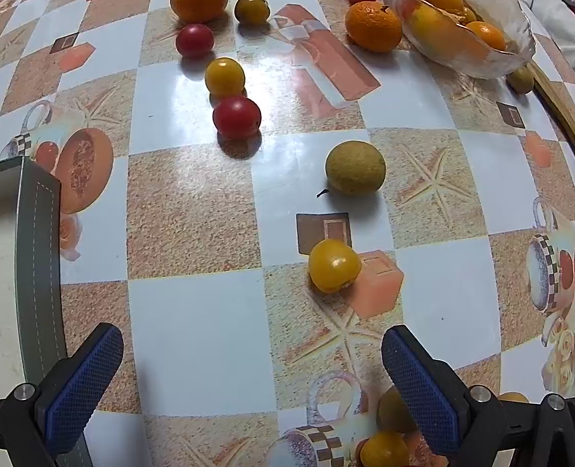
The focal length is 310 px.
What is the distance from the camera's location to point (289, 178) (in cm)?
14.9

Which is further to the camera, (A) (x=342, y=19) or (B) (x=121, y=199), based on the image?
(A) (x=342, y=19)

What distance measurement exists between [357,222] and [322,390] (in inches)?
3.13

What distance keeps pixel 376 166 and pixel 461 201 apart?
6.4 centimetres

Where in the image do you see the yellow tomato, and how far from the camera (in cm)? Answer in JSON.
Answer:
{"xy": [333, 265], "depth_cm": 12.4}

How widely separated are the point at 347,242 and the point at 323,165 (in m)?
0.040

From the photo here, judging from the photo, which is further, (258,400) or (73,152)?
(73,152)

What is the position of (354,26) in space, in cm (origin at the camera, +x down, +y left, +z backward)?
(-12.6, -4.5, -15.7)

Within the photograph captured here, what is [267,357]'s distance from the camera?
12.9 cm

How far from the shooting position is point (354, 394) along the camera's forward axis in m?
0.127

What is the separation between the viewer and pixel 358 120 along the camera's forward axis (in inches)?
6.28

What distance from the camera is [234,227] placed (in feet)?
0.464

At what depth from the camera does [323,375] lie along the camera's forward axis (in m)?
0.129

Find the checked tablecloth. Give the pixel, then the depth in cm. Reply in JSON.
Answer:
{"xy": [196, 321], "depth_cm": 13.0}

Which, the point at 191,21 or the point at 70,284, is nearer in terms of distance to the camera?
the point at 70,284

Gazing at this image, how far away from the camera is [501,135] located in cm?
16.9

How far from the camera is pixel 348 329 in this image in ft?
0.441

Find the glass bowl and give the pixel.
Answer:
[515,52]

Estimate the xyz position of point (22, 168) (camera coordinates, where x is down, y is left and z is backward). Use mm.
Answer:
(-31, 121, -104)

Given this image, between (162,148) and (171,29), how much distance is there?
0.101m
